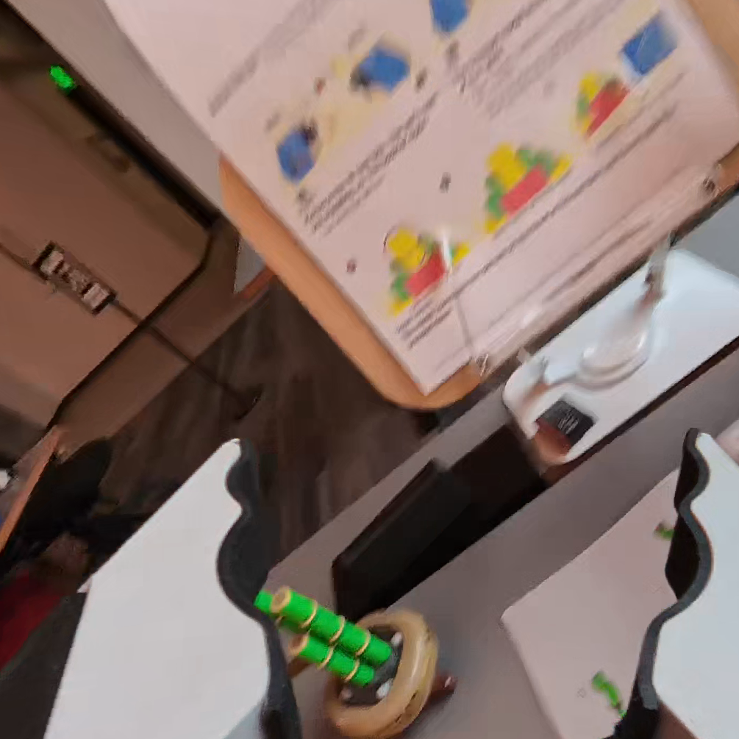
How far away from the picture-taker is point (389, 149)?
1.411 ft

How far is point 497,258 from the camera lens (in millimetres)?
430

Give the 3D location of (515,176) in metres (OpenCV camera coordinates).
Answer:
(0.102, -0.125, 0.421)

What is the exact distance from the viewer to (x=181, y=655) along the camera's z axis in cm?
7.6

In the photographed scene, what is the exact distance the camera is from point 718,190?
15.19 inches

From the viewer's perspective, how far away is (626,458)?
0.453 metres

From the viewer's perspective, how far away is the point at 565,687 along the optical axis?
35.2 centimetres

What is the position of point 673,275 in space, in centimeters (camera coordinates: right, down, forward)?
(29.7, -8.9, 56.2)

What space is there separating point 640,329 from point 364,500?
35.5 centimetres

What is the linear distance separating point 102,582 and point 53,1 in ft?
15.552

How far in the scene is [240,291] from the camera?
5.486ft

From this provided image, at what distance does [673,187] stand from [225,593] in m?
0.415

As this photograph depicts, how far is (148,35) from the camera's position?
1.478 feet

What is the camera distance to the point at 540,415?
0.544 m

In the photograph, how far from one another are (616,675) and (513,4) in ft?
1.395

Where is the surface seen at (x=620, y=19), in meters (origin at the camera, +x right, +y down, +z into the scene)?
(0.160, -0.212, 0.396)
